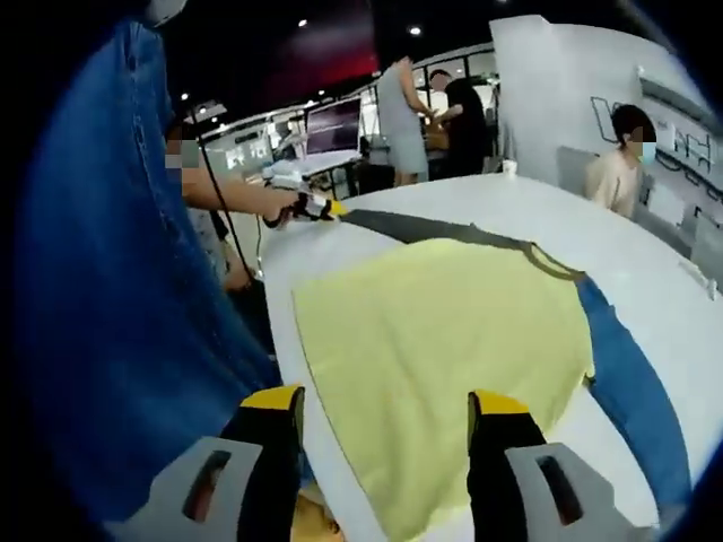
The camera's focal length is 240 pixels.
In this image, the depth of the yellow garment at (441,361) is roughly 237 mm.
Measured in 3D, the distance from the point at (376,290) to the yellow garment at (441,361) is 147 mm.
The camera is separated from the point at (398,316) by 296 mm.
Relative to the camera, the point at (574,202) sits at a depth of 655 mm.
